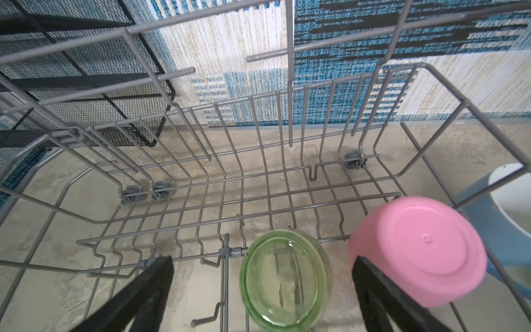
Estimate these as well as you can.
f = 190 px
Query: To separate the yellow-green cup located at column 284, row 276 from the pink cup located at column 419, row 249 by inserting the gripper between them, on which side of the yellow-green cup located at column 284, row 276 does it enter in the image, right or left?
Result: Right.
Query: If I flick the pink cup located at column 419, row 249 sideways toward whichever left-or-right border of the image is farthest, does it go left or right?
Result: Left.
